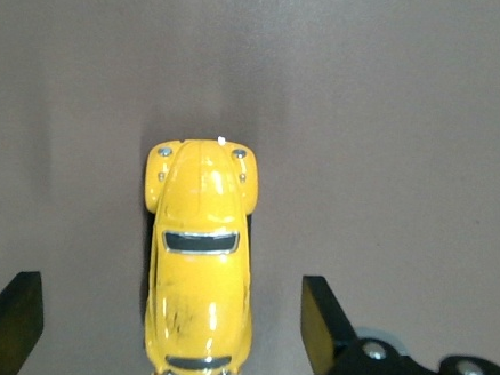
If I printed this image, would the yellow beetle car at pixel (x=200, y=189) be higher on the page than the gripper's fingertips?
Yes

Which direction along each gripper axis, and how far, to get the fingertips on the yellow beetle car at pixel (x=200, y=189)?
0.9cm right, then 3.3cm up, then 1.0cm forward

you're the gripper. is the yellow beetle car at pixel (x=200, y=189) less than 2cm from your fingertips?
No

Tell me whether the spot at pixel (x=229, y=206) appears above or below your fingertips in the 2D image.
Above

